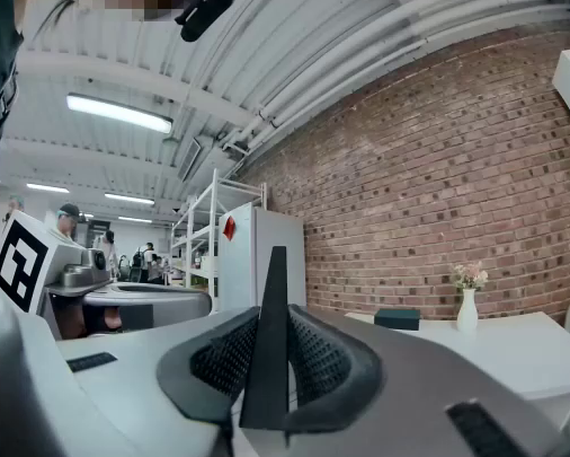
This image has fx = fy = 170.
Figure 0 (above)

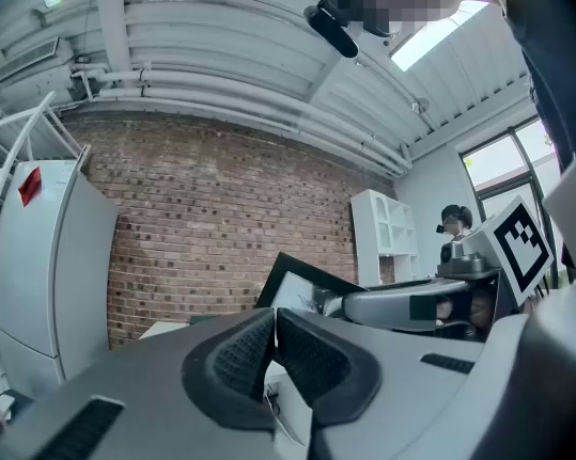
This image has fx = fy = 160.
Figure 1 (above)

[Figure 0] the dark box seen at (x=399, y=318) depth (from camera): 79 cm
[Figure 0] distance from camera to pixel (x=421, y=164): 93 cm
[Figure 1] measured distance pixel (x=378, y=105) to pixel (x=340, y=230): 180 cm
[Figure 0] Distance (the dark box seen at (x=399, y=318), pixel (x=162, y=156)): 382 cm
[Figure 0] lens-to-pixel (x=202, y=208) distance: 214 cm
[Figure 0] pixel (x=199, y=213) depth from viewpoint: 234 cm
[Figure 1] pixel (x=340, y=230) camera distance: 180 cm
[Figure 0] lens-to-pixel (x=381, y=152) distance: 113 cm
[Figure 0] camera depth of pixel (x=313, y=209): 155 cm
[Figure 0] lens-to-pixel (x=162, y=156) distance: 255 cm
